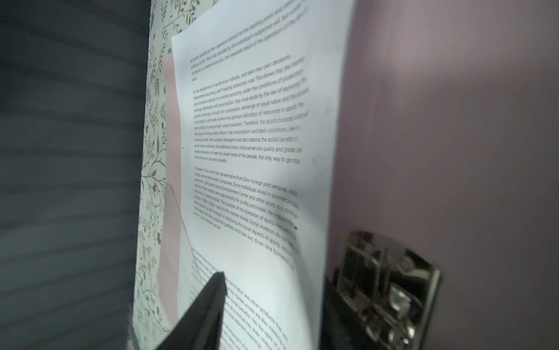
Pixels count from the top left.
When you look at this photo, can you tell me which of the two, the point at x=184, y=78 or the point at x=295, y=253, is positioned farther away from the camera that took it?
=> That's the point at x=184, y=78.
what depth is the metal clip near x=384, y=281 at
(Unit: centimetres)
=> 8.1 centimeters, roughly.
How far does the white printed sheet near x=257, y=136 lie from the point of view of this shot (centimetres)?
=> 13.1 centimeters, roughly.
